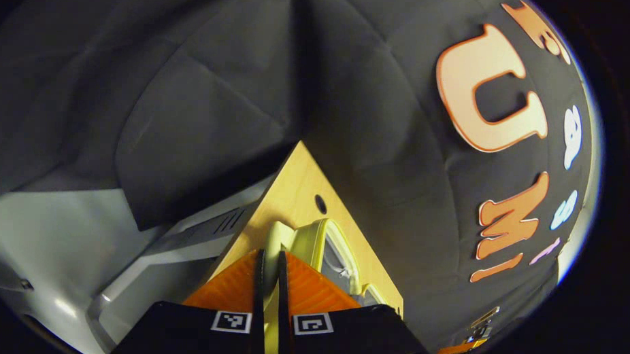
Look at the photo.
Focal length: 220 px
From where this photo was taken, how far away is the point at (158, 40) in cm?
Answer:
30.1 centimeters
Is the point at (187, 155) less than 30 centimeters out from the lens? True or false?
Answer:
false
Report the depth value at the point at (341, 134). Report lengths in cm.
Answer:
59.4 centimeters
